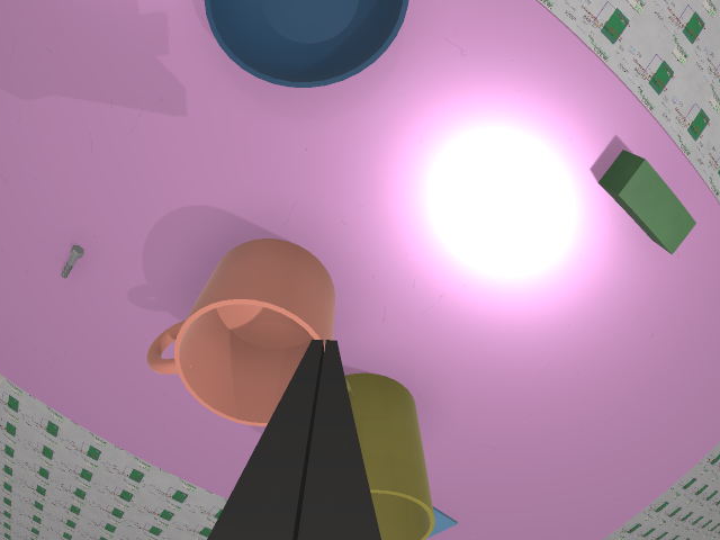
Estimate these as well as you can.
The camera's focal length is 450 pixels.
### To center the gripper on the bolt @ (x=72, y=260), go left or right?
Left

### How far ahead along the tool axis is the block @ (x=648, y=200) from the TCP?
15 cm

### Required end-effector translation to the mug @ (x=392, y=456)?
Right 3 cm, then down 15 cm, then forward 9 cm

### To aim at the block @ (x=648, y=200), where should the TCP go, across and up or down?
Right 20 cm, then up 1 cm

